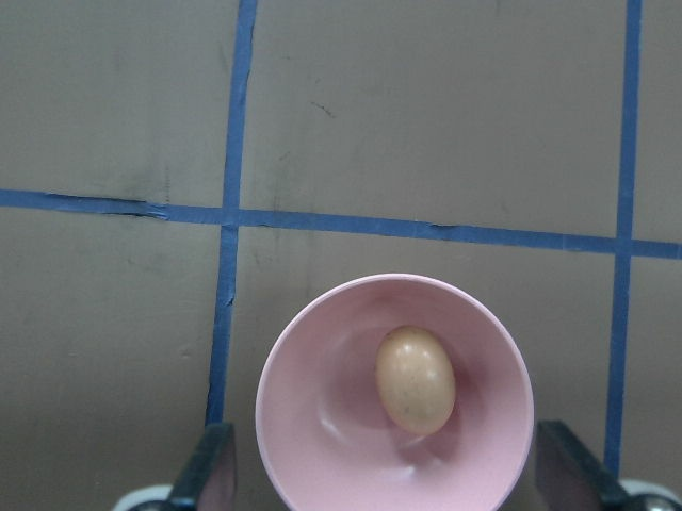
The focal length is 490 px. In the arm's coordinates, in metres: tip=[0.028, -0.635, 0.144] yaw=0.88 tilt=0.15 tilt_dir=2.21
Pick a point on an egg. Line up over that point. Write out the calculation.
Egg: at (412, 369)
Spot straight below the gripper: (358, 363)
Error right in the image ≈ 0.028 m
Error up in the image ≈ 0.001 m
Image right, in the arm's axes = (cos(yaw), sin(yaw)) = (cos(0.88), sin(0.88)) = (0.637, 0.771)
Image up, in the arm's axes = (-sin(yaw), cos(yaw)) = (-0.771, 0.637)
Move = error right · image right + error up · image up = 0.028 · (0.637, 0.771) + 0.001 · (-0.771, 0.637) = (0.017, 0.022) m
New position = tip + move = (0.028, -0.635) + (0.017, 0.022) = (0.045, -0.613) m
Distance to move = √(0.017² + 0.022²) = 0.028 m
Already lined up (within 0.02 m)? 0.028 ≥ 0.02, so no
